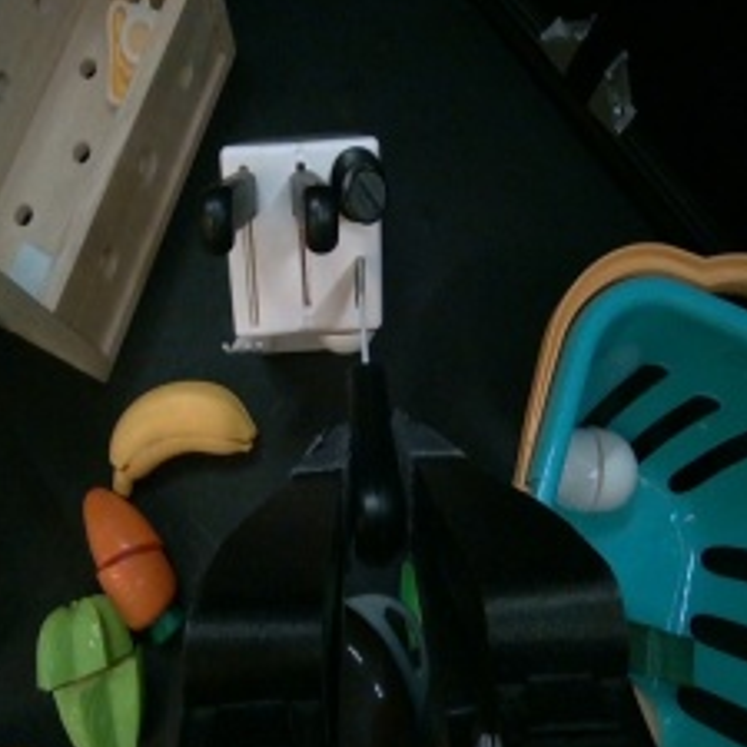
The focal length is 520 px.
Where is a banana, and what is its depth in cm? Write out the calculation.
Location: (177, 426)
Opposite edges: (111, 452), (242, 405)
Size in the image = √((242 − 111)² + (452 − 405)²) = 139 px
Real size ≈ 8.0 cm
Distance from the camera = focal length × real size ÷ size in the image = 520 × 8.0 ÷ 139 = 29.9 cm
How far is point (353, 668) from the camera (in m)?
0.241
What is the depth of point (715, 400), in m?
0.254
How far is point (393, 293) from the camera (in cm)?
33.7
